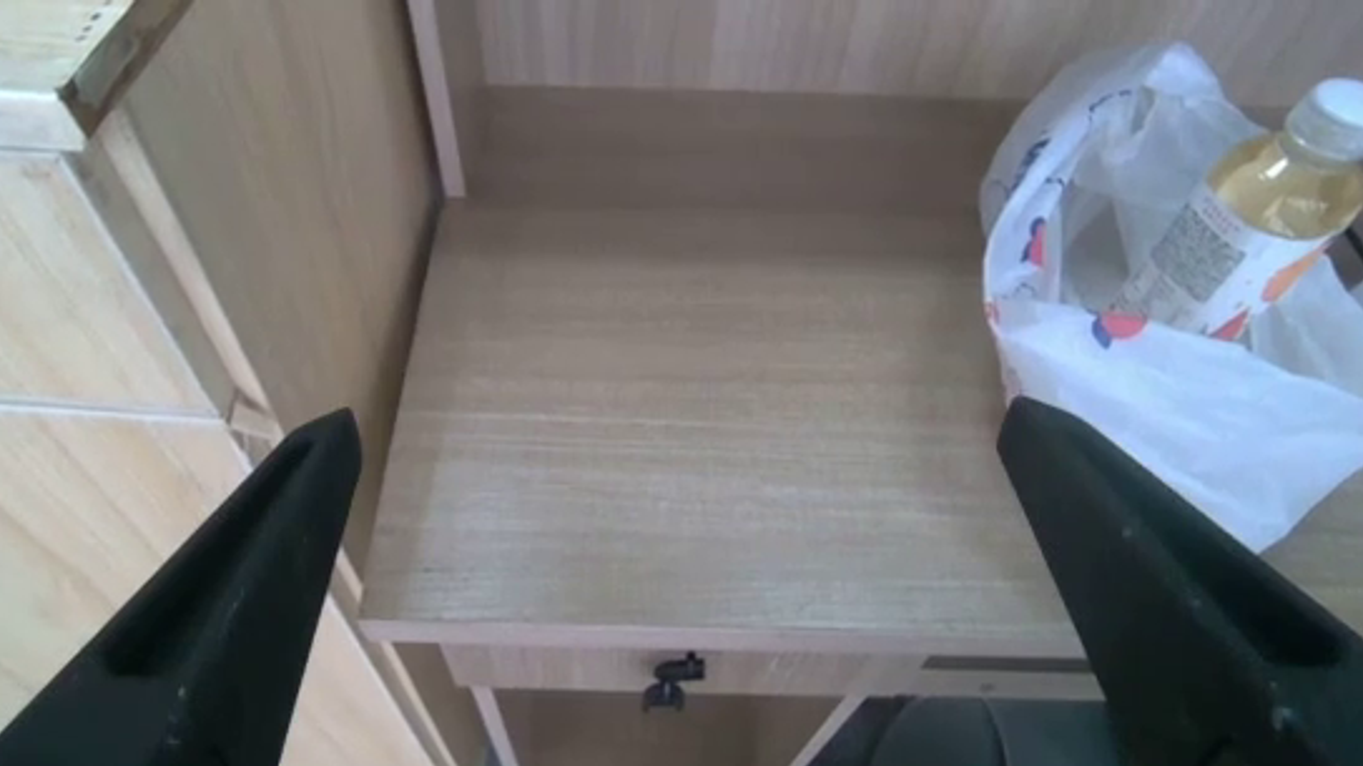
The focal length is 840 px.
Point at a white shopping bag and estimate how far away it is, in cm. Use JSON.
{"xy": [1256, 423], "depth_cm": 37.9}
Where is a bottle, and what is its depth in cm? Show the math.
Position in the image: (1283, 197)
Edge pixels: (1215, 169), (1317, 258)
Size in the image = √((1317 − 1215)² + (258 − 169)²) = 135 px
True size ≈ 6.8 cm
Distance = focal length × true size / size in the image = 840 × 6.8 / 135 = 42.3 cm
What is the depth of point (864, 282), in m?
0.564
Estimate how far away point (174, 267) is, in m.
0.305
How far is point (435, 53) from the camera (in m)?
0.508
